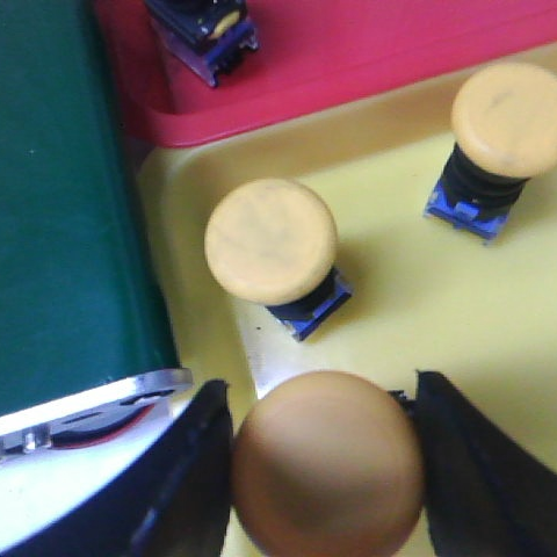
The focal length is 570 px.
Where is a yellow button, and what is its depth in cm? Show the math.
Pixel: (270, 232)
Edges: (205, 241), (335, 241)
Span in pixels = 335 − 205 = 130 px
Actual span ≈ 3.7 cm
Depth = focal length × actual span ÷ span in pixels = 570 × 3.7 ÷ 130 = 16.2 cm
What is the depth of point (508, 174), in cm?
17.1
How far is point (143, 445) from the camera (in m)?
0.224
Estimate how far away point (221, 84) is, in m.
0.258
